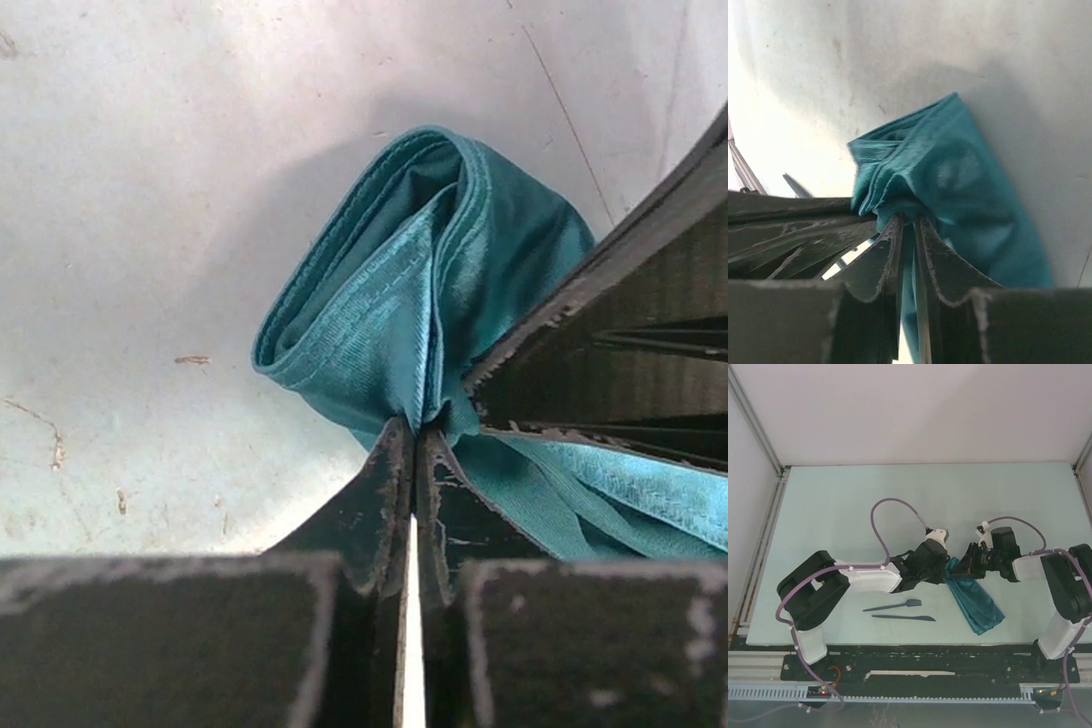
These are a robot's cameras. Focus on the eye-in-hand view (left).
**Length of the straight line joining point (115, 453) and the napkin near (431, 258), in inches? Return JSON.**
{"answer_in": 3.4}

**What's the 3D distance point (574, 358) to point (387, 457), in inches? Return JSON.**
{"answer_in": 1.7}

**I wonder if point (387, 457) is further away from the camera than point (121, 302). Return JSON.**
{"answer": false}

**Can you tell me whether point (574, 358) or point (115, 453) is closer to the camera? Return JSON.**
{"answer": "point (574, 358)"}

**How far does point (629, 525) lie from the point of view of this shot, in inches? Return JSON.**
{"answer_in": 7.2}

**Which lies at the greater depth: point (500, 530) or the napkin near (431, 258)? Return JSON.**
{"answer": "napkin near (431, 258)"}

